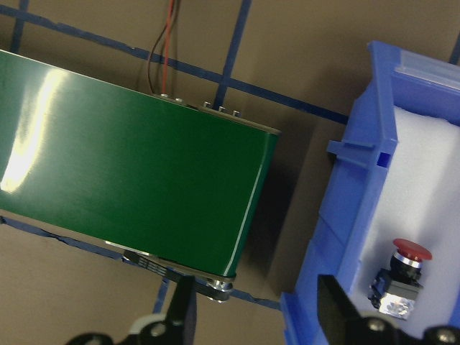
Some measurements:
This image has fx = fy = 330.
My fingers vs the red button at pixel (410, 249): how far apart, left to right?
Right by 17 cm.
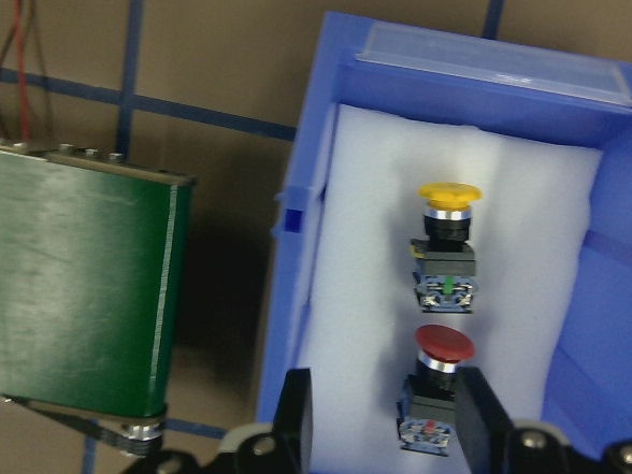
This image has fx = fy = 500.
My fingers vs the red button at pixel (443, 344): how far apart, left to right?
Right by 5 cm.
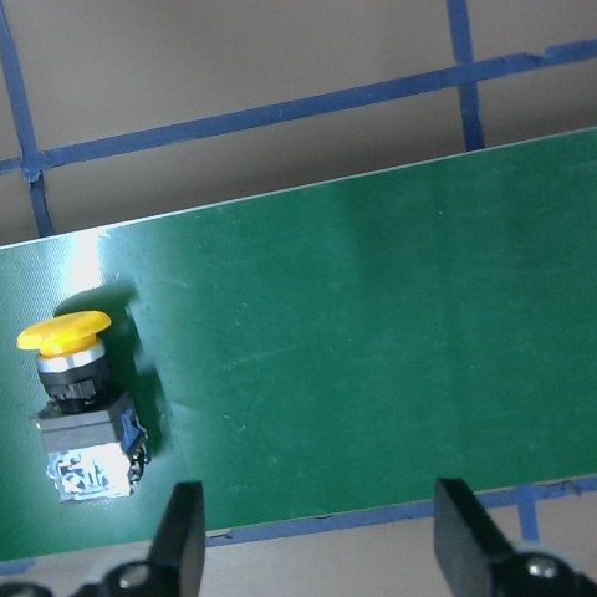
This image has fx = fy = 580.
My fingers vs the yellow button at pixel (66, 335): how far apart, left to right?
Left by 10 cm.
